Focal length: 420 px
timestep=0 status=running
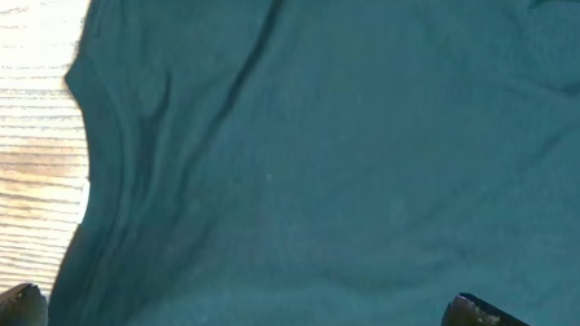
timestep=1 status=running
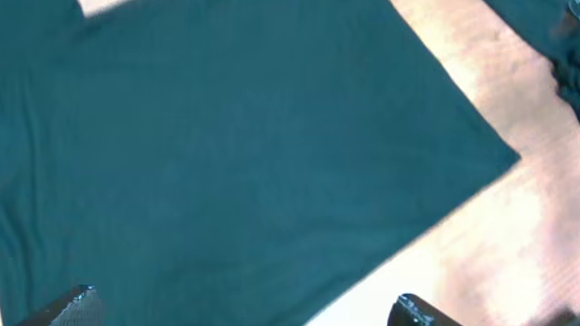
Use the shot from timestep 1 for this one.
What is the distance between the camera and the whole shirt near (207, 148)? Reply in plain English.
By my estimate, the whole shirt near (207, 148) is 20.0 inches from the camera.
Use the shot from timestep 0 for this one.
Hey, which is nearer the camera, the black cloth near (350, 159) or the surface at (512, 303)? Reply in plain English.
Between the black cloth near (350, 159) and the surface at (512, 303), the one closer to the camera is the black cloth near (350, 159).
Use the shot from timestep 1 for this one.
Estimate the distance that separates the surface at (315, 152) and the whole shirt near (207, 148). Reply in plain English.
The estimated distance from the whole shirt near (207, 148) to the surface at (315, 152) is 5.3 inches.
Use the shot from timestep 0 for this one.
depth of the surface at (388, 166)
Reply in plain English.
The camera depth at the surface at (388, 166) is 13.2 inches.
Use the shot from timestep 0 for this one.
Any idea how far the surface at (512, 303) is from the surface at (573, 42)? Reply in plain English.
The surface at (512, 303) and the surface at (573, 42) are 9.6 inches apart.
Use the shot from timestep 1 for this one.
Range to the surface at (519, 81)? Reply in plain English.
The surface at (519, 81) sits 25.5 inches from the camera.
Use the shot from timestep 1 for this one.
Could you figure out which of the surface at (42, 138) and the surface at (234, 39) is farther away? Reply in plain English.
Between the surface at (42, 138) and the surface at (234, 39), the more distant from the lens is the surface at (234, 39).
